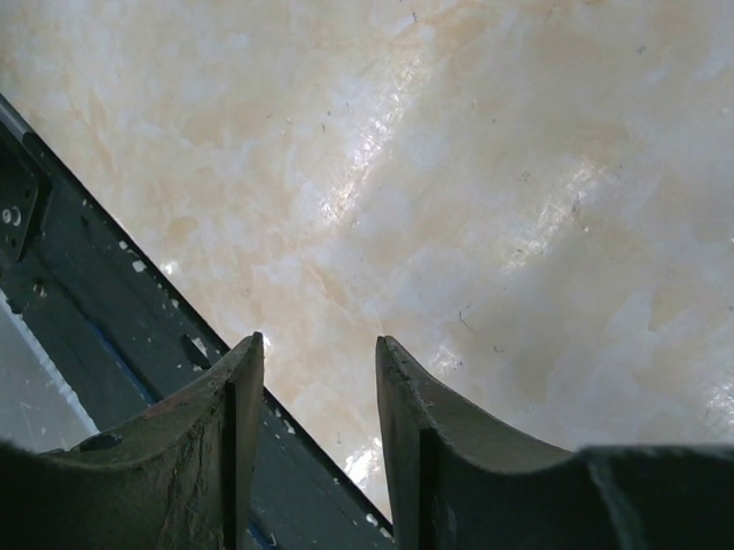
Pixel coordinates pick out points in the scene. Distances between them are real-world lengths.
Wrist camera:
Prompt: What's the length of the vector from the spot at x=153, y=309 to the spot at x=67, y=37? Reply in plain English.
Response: About 18.0cm apart.

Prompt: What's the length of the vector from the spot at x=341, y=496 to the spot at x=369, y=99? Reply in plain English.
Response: About 17.4cm apart.

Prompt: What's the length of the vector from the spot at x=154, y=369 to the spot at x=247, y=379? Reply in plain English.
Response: About 19.5cm apart.

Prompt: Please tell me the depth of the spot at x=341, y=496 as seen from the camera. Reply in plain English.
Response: I'd say 22.4cm.

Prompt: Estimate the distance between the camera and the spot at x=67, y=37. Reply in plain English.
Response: Close to 29.2cm.

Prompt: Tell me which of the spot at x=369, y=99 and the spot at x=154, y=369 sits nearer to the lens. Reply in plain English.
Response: Closer: the spot at x=369, y=99

